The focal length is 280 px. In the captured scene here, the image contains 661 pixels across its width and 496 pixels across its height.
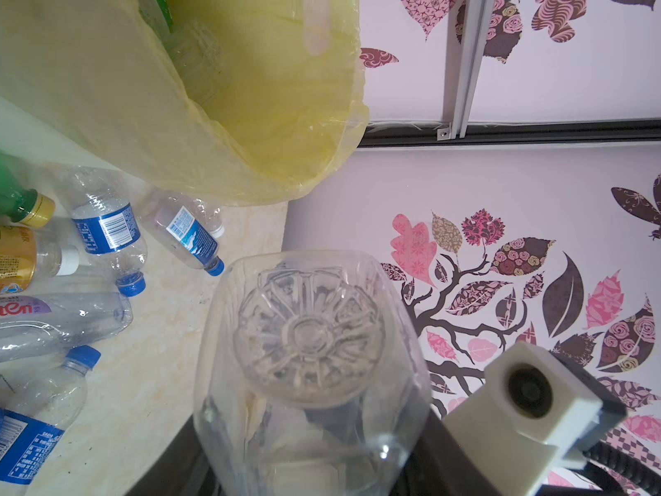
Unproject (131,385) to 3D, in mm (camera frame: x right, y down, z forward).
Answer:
(-291, 186, 390)

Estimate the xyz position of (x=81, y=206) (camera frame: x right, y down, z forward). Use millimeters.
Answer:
(-263, -41, 272)

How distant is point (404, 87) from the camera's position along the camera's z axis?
0.602 metres

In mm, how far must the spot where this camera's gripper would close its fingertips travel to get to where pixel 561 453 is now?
118

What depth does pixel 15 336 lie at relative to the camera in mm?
228

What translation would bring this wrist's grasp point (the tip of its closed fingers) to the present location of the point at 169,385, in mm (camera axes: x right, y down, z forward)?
(-263, 168, 358)

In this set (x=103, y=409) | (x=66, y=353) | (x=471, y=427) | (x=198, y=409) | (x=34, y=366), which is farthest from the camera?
(x=103, y=409)

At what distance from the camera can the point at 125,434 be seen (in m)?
0.391

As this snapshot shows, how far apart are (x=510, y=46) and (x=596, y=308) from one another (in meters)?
0.504

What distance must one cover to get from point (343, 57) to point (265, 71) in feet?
0.275

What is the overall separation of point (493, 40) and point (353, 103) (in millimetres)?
364

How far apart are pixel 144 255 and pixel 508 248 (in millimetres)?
715

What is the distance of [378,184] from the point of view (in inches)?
30.15

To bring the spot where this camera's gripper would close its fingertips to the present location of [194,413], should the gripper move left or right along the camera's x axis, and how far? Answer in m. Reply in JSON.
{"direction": "left", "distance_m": 0.026}

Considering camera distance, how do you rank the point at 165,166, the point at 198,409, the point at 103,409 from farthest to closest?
the point at 103,409, the point at 165,166, the point at 198,409

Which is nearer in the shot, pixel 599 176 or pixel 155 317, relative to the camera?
pixel 155 317

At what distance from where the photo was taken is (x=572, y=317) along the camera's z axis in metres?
0.611

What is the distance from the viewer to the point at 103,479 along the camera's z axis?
1.207ft

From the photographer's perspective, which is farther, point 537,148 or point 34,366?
point 537,148

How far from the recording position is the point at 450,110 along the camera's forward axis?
0.646m

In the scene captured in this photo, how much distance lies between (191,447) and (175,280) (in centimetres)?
43.9

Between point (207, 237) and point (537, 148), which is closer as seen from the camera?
point (207, 237)

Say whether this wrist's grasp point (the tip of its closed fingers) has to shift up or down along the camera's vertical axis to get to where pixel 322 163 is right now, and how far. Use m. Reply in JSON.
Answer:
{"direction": "up", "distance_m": 0.109}

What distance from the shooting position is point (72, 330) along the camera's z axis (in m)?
0.269

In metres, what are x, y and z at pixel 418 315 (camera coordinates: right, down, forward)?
(0.212, 0.152, 0.701)

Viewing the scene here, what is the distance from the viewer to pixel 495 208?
2.214 feet
